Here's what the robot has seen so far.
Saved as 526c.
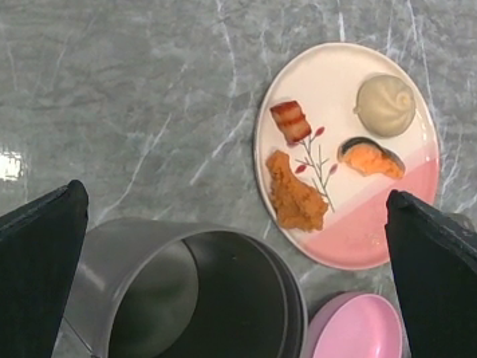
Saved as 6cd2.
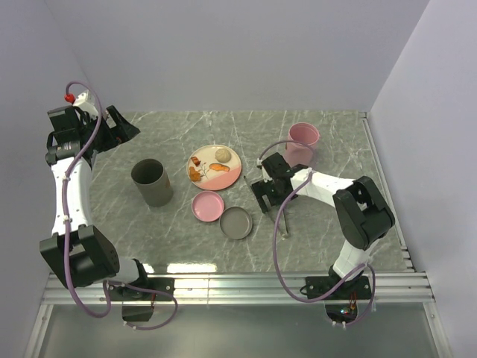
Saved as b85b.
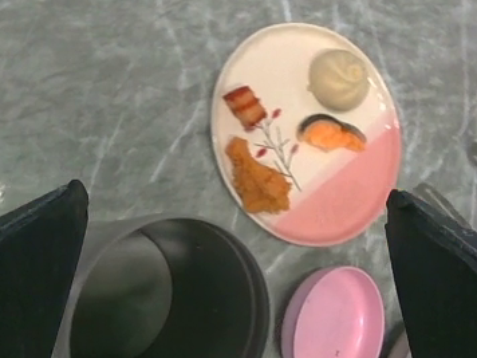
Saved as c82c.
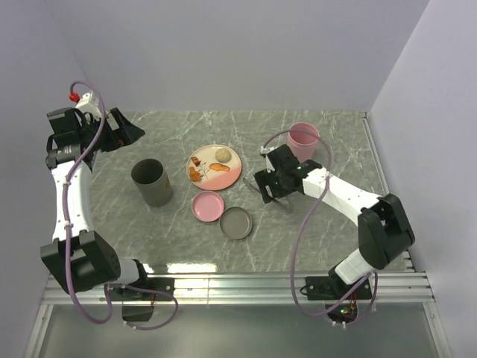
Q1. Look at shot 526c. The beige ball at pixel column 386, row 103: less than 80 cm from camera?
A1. Yes

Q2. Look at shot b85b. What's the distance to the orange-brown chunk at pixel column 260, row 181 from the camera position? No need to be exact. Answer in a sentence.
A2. It's about 42 cm away.

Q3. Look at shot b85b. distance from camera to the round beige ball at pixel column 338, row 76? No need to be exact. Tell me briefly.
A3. Somewhere near 47 cm.

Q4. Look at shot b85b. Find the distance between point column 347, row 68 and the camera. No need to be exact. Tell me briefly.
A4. Roughly 47 cm.

